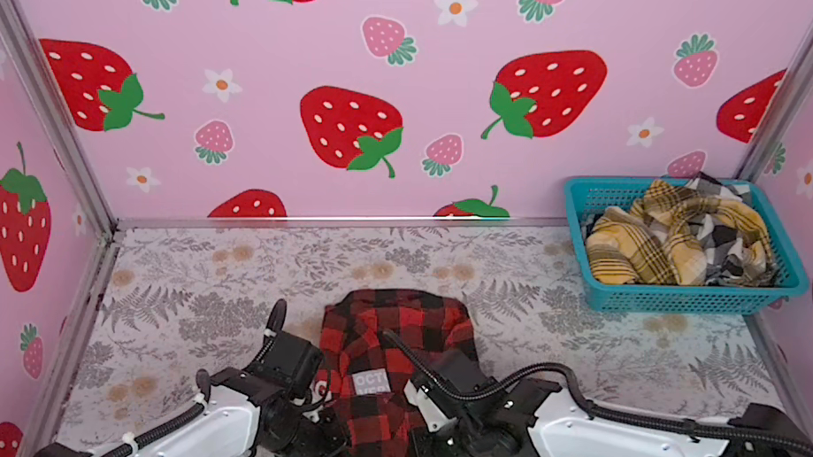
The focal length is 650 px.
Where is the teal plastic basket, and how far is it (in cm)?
(586, 198), 117.7 cm
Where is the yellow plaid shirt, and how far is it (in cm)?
(700, 232), 107.9 cm
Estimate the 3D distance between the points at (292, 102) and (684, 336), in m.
0.761
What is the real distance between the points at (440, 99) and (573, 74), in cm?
21.7
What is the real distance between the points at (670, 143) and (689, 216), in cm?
14.1
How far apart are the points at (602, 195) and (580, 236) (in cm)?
14.4
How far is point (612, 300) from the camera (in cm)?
105.3
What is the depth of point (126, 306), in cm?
111.7
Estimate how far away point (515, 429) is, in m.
0.626
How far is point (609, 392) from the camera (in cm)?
101.0
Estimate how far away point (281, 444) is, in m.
0.746
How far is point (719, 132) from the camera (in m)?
1.121
